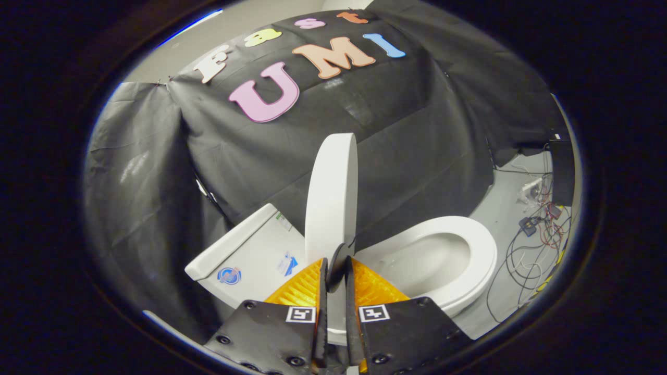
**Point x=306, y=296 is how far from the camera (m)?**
Roughly 0.082 m.

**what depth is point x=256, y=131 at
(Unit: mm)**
Roughly 628 mm.

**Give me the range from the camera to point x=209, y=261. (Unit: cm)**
Roughly 19.8 cm.

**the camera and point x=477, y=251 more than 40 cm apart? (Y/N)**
N.

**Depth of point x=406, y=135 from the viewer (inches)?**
Roughly 27.1 in.

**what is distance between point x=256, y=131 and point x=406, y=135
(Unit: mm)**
Roughly 666 mm.

